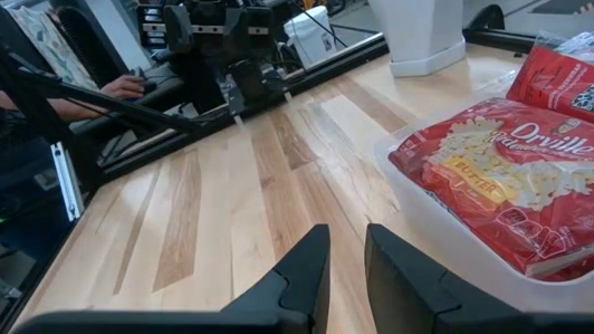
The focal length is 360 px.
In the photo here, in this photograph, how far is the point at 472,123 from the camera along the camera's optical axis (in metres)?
0.279

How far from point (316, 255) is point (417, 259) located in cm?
2.2

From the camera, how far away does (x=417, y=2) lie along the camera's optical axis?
54.8cm

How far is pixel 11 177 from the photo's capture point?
2.327 ft

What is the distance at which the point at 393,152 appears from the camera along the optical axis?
0.287 meters

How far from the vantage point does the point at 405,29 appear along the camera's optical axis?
58.1 cm

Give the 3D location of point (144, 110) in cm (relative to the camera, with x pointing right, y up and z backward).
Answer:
(-31.3, 11.7, -75.4)

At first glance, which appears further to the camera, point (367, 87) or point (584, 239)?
point (367, 87)

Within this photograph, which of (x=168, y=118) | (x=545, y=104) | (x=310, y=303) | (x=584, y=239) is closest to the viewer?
(x=310, y=303)

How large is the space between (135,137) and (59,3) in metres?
1.129

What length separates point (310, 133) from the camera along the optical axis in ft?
1.787

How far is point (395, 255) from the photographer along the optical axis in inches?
3.15

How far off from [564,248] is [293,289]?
16.6 cm

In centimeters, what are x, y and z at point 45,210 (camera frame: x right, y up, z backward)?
(-46.0, -8.0, -66.7)

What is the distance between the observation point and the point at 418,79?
57.8 cm

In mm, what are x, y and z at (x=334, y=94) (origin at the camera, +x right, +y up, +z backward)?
(70, 134, -667)

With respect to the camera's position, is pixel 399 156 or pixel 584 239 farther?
pixel 399 156

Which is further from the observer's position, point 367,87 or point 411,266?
point 367,87

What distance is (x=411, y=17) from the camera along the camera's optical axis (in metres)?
0.565

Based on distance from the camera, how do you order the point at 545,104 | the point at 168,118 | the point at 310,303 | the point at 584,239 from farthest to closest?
the point at 168,118, the point at 545,104, the point at 584,239, the point at 310,303

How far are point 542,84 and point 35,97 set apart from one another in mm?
733

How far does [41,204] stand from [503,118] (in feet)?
2.443

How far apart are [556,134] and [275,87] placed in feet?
1.849
